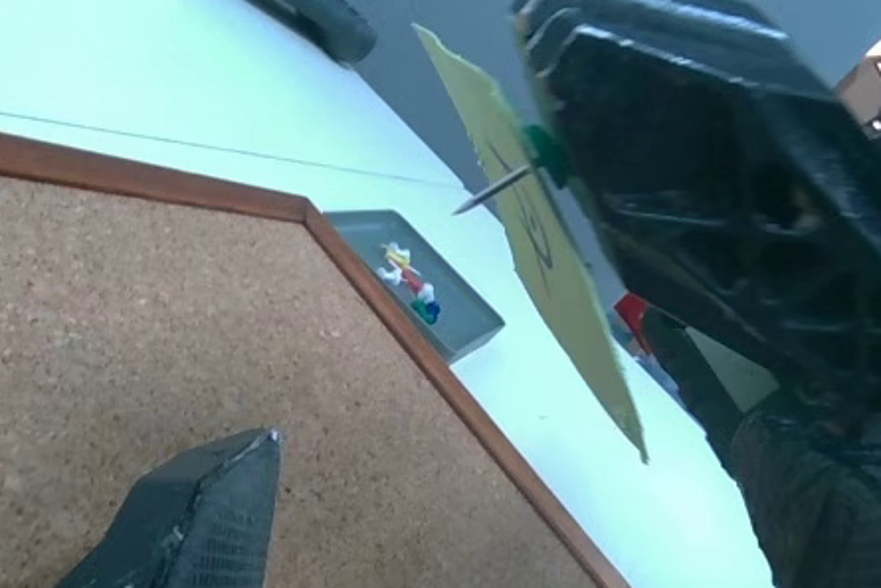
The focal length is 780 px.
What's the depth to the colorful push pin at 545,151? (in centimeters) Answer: The camera is 7.7 centimeters from the colorful push pin at 545,151.
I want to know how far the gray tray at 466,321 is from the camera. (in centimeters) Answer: It's roughly 39.7 centimeters from the lens.
